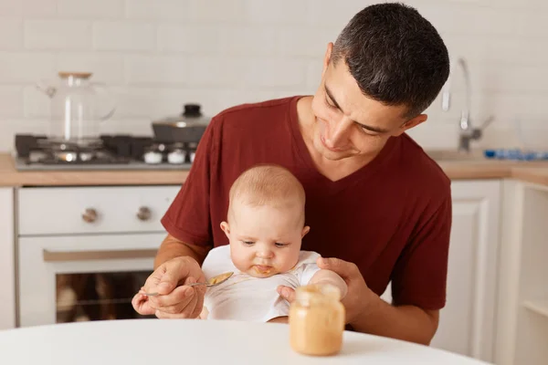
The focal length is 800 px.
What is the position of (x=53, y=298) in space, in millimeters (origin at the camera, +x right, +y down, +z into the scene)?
(-708, 374, 2559)

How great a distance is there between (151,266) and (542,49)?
2.15 metres

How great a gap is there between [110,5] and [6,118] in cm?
60

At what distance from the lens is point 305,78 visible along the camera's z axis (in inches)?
134

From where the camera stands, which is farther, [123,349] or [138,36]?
[138,36]

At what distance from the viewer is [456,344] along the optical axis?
9.91ft

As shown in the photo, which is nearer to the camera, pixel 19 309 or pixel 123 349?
pixel 123 349

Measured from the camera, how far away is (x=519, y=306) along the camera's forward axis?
117 inches

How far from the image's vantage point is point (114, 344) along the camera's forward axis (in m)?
1.22

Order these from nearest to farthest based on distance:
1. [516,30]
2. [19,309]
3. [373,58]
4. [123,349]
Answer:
[123,349] → [373,58] → [19,309] → [516,30]

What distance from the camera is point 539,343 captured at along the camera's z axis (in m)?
3.06

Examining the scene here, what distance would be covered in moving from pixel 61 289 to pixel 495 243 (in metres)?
1.58

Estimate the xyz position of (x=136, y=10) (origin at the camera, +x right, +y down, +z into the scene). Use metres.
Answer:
(-0.55, -0.68, 3.16)

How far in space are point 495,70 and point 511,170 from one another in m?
0.84

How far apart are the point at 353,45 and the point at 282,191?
358 millimetres

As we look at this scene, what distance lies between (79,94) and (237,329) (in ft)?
5.71

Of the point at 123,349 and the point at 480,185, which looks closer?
the point at 123,349

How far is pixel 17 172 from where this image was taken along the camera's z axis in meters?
2.47

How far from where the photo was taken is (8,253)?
8.12 feet

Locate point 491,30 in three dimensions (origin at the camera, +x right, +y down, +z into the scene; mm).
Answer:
(983, -686, 3594)

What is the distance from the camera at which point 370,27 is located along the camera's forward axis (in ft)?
4.93

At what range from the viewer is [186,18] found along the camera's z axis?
322 centimetres

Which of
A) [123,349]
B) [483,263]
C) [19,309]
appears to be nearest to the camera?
[123,349]
